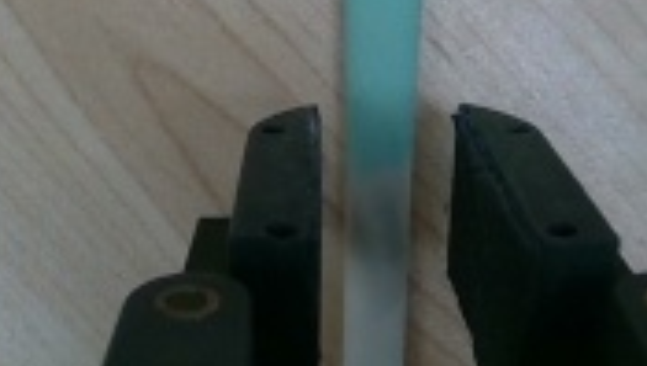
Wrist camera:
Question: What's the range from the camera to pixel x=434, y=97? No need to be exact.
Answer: 11 centimetres

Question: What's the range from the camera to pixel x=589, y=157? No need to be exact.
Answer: 12 centimetres

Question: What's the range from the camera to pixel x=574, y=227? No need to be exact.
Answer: 8 centimetres

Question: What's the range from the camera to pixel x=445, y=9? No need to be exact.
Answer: 12 centimetres

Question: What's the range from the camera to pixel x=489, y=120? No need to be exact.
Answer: 9 centimetres

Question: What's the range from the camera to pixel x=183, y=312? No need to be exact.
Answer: 7 centimetres

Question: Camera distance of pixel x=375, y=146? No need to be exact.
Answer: 10 centimetres

